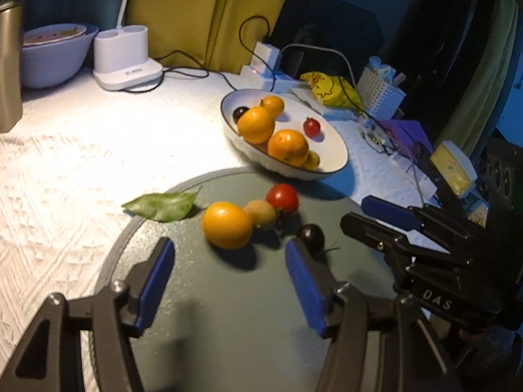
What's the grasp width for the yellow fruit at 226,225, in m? Around 0.036 meters
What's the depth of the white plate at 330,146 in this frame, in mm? Around 296 millimeters
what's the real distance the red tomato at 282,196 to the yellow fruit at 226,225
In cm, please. Around 6.1 centimeters
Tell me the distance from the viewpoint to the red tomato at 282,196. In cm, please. Around 18.4 centimeters
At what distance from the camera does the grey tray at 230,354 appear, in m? Around 0.116 meters
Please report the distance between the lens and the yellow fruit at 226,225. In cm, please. Around 14.9 centimeters
